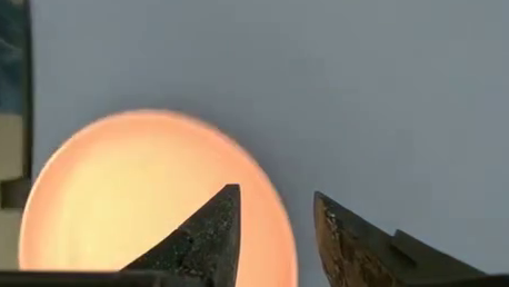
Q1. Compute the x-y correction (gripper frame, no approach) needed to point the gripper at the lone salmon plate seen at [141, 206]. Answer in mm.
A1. Left by 79 mm, down by 80 mm

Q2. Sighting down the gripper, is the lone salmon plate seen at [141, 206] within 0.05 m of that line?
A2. No

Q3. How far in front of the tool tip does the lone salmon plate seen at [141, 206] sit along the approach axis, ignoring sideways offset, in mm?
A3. 126 mm

